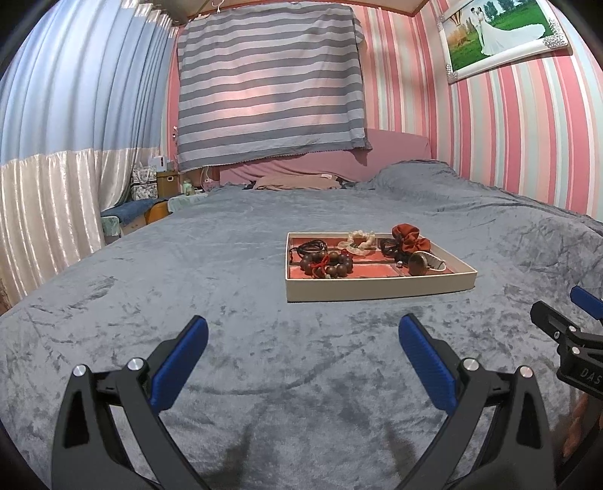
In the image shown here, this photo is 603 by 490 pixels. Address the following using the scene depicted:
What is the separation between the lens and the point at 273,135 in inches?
72.31

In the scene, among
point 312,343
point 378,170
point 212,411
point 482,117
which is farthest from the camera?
point 378,170

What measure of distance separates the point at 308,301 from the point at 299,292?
0.019m

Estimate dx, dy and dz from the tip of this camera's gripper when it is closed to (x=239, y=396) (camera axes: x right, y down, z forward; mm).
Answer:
(-56, 99, 41)

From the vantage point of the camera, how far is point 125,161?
59.08 inches

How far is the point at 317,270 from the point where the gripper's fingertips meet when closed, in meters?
0.266

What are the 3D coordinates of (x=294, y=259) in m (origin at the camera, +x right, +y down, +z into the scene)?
(-0.016, 0.025, 0.467)

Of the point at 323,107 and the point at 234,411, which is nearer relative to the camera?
the point at 234,411

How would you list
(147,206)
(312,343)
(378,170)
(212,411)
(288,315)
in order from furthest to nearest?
(378,170) > (147,206) > (288,315) > (312,343) > (212,411)

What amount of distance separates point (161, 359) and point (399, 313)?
29.1 cm

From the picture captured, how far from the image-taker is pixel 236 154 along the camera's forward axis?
6.154 ft

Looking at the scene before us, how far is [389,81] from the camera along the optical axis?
1762 mm

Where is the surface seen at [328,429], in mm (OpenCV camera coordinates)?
(21, 144, 141)

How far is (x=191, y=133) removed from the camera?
1.805m

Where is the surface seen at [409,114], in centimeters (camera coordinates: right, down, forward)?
(107.8, -133.3, 188.2)

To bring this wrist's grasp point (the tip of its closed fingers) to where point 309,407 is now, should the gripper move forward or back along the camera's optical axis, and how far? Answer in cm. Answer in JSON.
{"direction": "forward", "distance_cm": 3.3}

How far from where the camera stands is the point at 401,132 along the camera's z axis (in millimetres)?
1898

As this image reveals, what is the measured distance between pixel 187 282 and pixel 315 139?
5.961ft

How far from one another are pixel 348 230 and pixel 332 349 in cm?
48.2

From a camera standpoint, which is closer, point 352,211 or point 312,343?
point 312,343

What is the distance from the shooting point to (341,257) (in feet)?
1.409

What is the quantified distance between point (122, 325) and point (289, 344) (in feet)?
0.774

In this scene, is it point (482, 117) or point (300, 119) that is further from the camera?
point (300, 119)

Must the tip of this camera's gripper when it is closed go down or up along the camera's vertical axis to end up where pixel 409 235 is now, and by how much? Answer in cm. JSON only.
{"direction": "up", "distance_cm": 6.1}

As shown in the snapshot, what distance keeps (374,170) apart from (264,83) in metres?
1.270

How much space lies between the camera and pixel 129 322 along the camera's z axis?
0.245 m

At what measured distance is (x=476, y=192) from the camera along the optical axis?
777 millimetres
